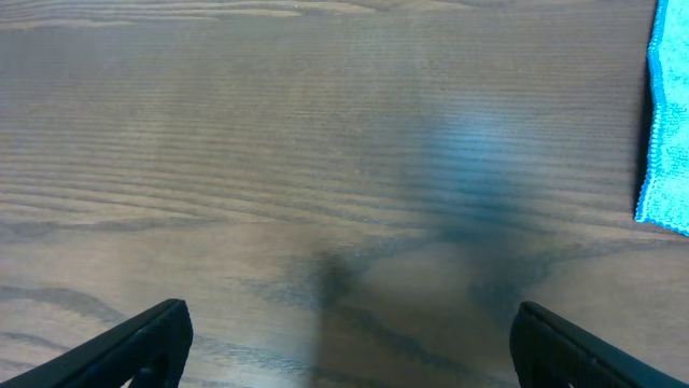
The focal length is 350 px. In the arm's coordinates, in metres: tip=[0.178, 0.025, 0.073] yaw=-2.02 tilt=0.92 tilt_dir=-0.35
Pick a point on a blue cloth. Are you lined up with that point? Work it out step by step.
Blue cloth: at (663, 199)
Spot straight below the gripper: (366, 341)
Gap right in the picture ~ 0.155 m
Gap up in the picture ~ 0.067 m
Picture right, in the arm's axes = (cos(yaw), sin(yaw)) = (cos(-2.02), sin(-2.02)) = (-0.434, -0.901)
Picture up, in the arm's axes = (-sin(yaw), cos(yaw)) = (0.901, -0.434)
Move = gap right * picture right + gap up * picture up = 0.155 * (-0.434, -0.901) + 0.067 * (0.901, -0.434) = (-0.007, -0.169) m
Target = tip + move = (0.178, 0.025) + (-0.007, -0.169) = (0.171, -0.144) m
Length of the move = sqrt((-0.007)**2 + (-0.169)**2) = 0.169 m
Lined up (within 0.02 m)? 0.169 >= 0.02, so no
